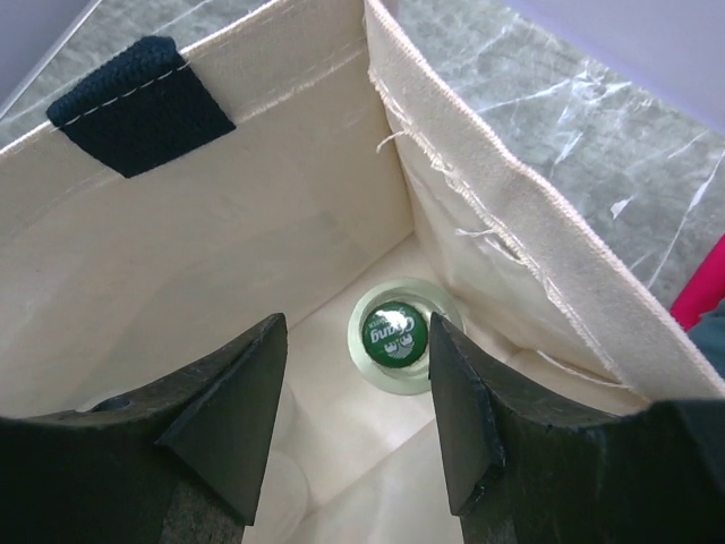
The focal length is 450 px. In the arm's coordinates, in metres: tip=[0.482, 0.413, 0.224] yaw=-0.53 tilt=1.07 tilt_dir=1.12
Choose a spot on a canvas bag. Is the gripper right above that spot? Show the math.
Canvas bag: at (356, 169)
Spot straight below the gripper: (405, 342)
Offset right in the image ≈ -0.005 m
Offset up in the image ≈ 0.068 m
Image right, in the arm's axes = (cos(yaw), sin(yaw)) = (cos(-0.53), sin(-0.53)) = (0.863, -0.506)
Image up, in the arm's axes = (-sin(yaw), cos(yaw)) = (0.506, 0.863)
Move = offset right * image right + offset up * image up = -0.005 * (0.863, -0.506) + 0.068 * (0.506, 0.863) = (0.030, 0.061) m
Target = tip + move = (0.482, 0.413) + (0.030, 0.061) = (0.512, 0.474) m
Length of the move = sqrt(0.030^2 + 0.061^2) = 0.068 m
Lined up (within 0.02 m)? 0.068 >= 0.02, so no
